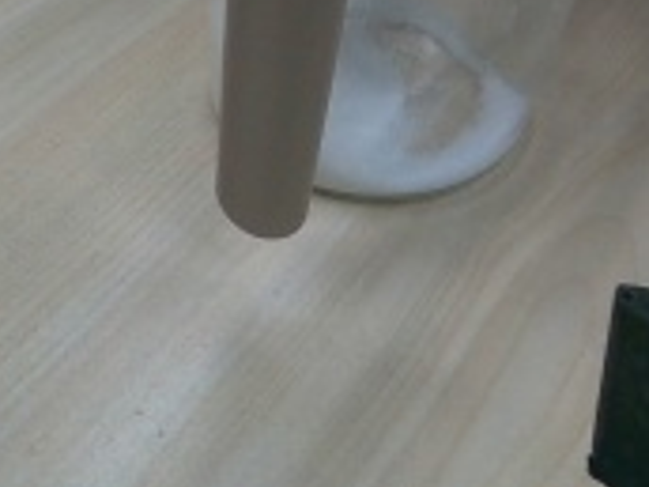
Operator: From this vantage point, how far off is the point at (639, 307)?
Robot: Approximately 9.1 cm
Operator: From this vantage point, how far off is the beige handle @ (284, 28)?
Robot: Approximately 11.9 cm
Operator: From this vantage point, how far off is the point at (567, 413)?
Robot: Approximately 16.2 cm
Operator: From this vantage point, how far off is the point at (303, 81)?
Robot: Approximately 12.5 cm
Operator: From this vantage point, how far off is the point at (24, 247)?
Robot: Approximately 17.2 cm
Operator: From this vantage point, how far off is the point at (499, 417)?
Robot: Approximately 16.0 cm
